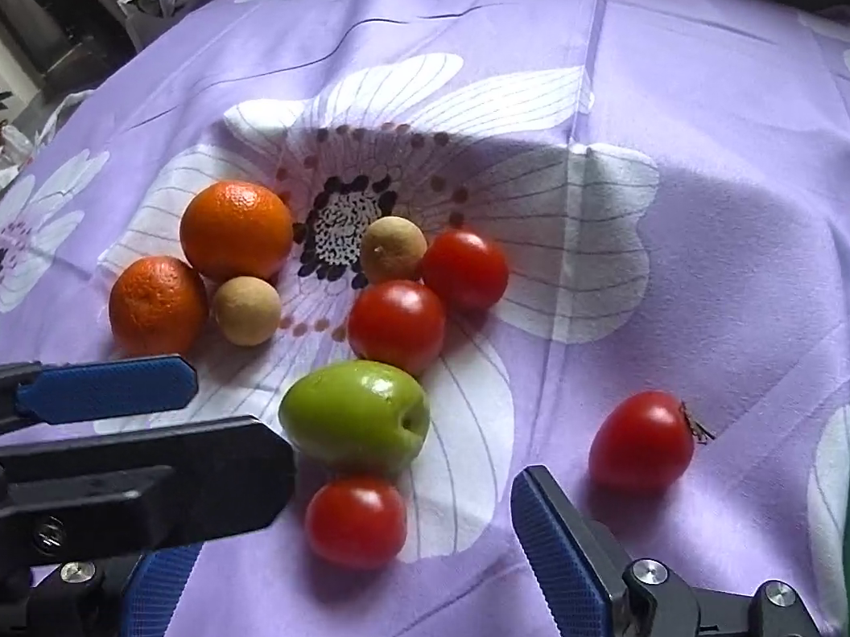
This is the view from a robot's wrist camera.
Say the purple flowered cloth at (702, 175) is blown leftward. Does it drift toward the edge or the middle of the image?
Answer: the middle
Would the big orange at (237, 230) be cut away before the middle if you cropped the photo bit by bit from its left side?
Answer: yes
